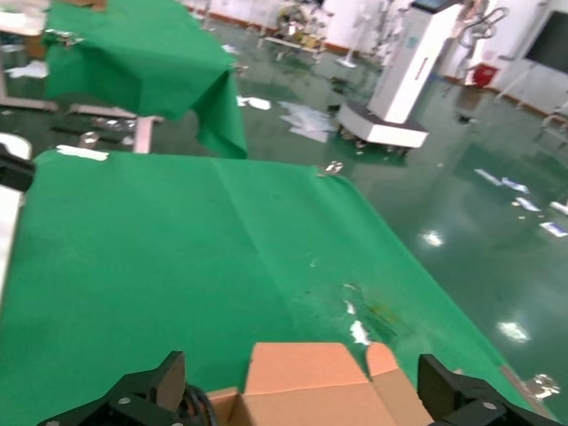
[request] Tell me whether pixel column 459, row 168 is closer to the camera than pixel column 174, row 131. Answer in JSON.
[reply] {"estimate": false}
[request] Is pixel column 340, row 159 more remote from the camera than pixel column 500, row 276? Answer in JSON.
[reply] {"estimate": true}
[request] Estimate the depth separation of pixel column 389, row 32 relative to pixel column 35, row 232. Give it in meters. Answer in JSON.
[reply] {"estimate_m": 4.79}
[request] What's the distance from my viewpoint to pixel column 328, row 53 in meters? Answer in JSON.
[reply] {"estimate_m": 5.44}
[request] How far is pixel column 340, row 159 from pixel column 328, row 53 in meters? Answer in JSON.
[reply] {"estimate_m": 3.39}
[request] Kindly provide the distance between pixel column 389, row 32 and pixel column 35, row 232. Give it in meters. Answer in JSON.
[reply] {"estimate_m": 5.75}
